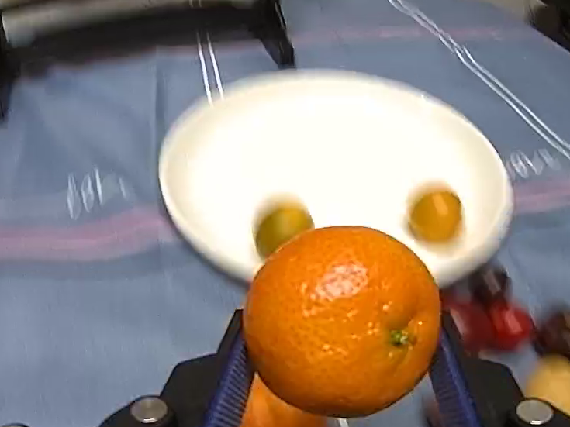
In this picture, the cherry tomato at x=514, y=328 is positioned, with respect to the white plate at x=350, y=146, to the right.
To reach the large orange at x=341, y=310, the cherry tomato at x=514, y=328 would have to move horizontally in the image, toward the left.
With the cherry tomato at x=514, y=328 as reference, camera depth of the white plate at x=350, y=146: farther.
